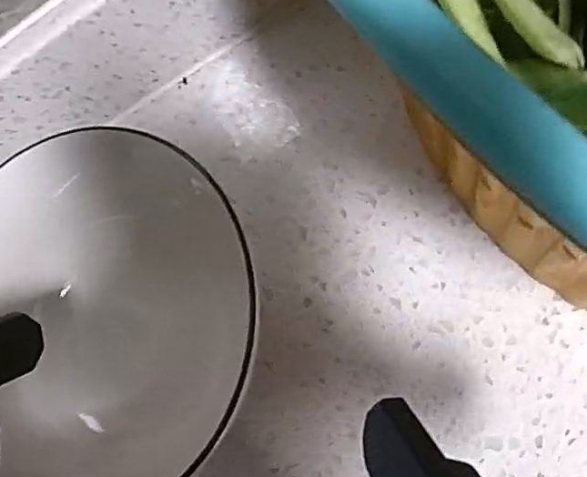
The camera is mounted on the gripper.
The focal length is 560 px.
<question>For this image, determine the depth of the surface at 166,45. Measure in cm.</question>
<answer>21.1 cm from the camera.</answer>
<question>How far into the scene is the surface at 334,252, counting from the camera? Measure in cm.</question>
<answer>Looks like 19.2 cm.</answer>
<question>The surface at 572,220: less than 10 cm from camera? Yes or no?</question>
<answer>yes</answer>
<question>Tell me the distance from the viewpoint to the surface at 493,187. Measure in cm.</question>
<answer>14.6 cm, roughly.</answer>
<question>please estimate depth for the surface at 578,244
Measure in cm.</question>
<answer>7.0 cm, roughly.</answer>
